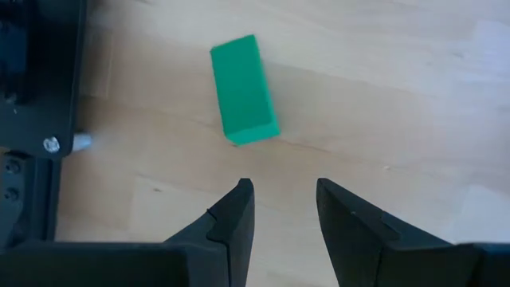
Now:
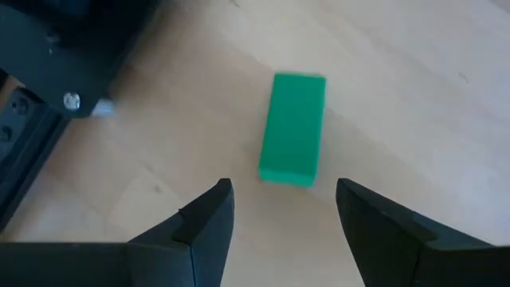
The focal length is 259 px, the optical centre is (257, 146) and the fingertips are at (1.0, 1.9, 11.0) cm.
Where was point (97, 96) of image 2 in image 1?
[70, 132]
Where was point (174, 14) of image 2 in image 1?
[104, 35]
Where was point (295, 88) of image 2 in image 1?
[229, 54]
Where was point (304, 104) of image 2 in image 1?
[241, 64]
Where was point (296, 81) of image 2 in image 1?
[229, 48]
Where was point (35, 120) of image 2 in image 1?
[31, 173]
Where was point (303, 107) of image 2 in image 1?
[240, 67]
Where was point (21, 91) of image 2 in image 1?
[8, 154]
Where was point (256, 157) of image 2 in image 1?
[219, 127]
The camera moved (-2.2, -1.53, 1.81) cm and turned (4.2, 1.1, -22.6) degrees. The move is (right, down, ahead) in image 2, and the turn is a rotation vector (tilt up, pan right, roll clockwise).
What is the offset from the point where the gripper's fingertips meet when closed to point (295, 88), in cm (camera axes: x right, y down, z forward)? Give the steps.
In image 1: (229, 54)
Lens distortion: small
With the camera's turn undone = (229, 54) rotated by (-4.2, -1.1, 22.6) degrees = (258, 70)
Disparity in x = 258 - 295 = -37 px
Pixels from centre = 258 - 257 = 1 px
Depth = (focal length * move right - pixels from centre * move ahead) / disparity = (259 * (-2.2) - 1 * 1.81) / (-37) = (-569.8 - 1.81) / (-37) = -571.61 / (-37) = 15.4 cm
Right of the camera = (x - centre x) * depth / focal length = (295 - 257) * 15.4 / 259 = 2.3 cm
Down from the camera = (y - centre y) * depth / focal length = (88 - 146) * 15.4 / 259 = -3.4 cm
Offset = (right, down, depth) - fingertips = (2.3, -3.4, 15.4) - (1.0, 1.9, 11.0) = (1.3, -5.3, 4.4) cm
Between the fingers? no
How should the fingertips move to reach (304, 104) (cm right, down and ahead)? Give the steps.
In image 1: (241, 64)
Lens distortion: small
With the camera's turn undone = (241, 64) rotated by (-4.2, -1.1, 22.6) degrees = (265, 83)
Disparity in x = 265 - 304 = -39 px
Pixels from centre = 265 - 257 = 8 px
Depth = (focal length * move right - pixels from centre * move ahead) / disparity = (259 * (-2.2) - 8 * 1.81) / (-39) = (-569.8 - 14.48) / (-39) = -584.28 / (-39) = 15.0 cm
Right of the camera = (x - centre x) * depth / focal length = (304 - 257) * 15.0 / 259 = 2.7 cm
Down from the camera = (y - centre y) * depth / focal length = (104 - 146) * 15.0 / 259 = -2.4 cm
Offset = (right, down, depth) - fingertips = (2.7, -2.4, 15.0) - (1.0, 1.9, 11.0) = (1.7, -4.3, 4.0) cm
Between the fingers? no
